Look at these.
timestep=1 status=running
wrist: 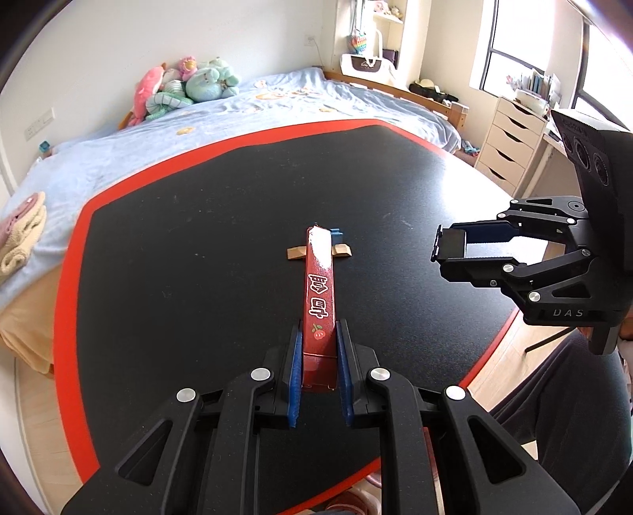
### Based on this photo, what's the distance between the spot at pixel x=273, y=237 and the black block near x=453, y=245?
16.6 cm.

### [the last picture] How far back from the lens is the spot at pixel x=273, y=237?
24.0 cm.

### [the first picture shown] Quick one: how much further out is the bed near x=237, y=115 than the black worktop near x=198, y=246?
48.9 cm.

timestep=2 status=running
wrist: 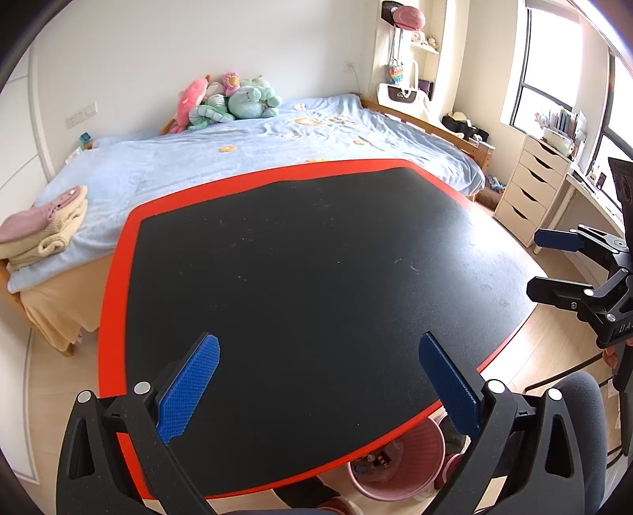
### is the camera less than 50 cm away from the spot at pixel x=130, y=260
Yes.

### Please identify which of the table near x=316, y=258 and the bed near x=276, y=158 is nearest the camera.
The table.

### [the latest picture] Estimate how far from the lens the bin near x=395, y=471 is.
43.7 cm.

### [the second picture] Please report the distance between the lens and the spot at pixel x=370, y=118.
120.6 cm.

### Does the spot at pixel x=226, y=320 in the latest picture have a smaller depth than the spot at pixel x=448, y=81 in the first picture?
Yes.

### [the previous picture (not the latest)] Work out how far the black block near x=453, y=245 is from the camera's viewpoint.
15.9 cm.

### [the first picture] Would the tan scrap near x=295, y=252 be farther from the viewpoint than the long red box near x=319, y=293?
Yes.

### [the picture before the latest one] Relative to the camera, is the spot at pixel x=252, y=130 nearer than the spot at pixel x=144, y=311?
No.

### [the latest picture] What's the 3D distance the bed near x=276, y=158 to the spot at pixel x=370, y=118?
84.7 cm.

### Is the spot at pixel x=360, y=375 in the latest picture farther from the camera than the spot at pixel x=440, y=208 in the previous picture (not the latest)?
No.

